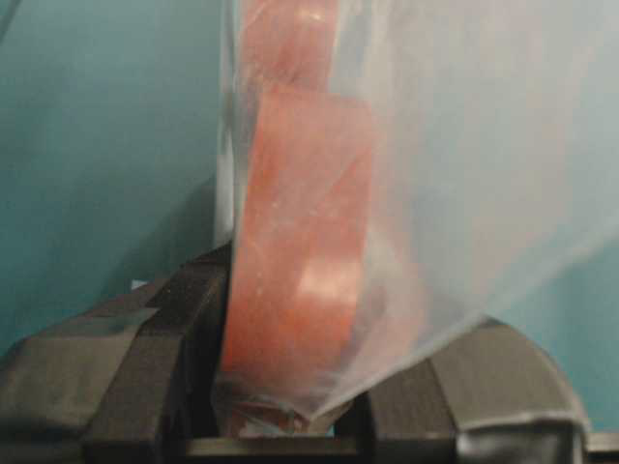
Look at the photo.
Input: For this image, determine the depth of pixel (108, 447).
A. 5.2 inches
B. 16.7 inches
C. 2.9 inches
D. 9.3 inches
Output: C.
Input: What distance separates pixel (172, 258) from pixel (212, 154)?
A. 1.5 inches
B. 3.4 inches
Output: A.
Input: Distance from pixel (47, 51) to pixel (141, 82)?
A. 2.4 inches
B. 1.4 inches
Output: B.
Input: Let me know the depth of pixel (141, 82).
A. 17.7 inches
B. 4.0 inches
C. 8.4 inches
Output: C.
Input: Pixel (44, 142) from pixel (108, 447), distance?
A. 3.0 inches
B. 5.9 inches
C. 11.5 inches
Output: B.
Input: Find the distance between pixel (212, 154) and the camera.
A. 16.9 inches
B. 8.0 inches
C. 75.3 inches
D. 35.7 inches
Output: B.
